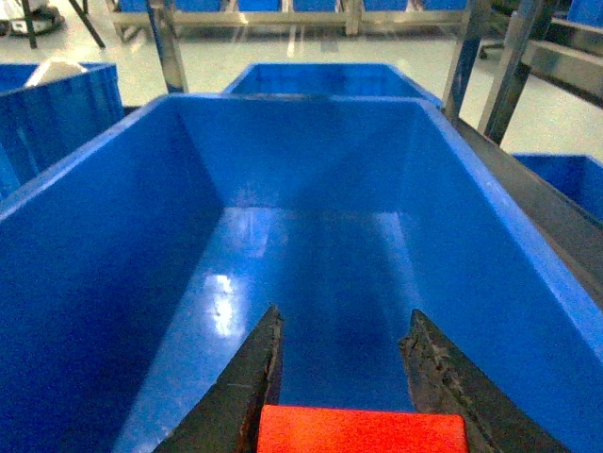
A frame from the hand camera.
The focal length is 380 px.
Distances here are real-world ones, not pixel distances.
- measured distance the spot at pixel (458, 89) to the spot at pixel (55, 90): 82.5 cm
- the spot at pixel (458, 89) depth beyond the spot at pixel (520, 415): 80.5 cm
- the spot at pixel (490, 124) camera depth: 89.0 cm
- camera-nearest of the spot at pixel (468, 27) and the spot at pixel (396, 239): the spot at pixel (396, 239)
- front-most of the spot at pixel (55, 90), the spot at pixel (167, 73): the spot at pixel (55, 90)
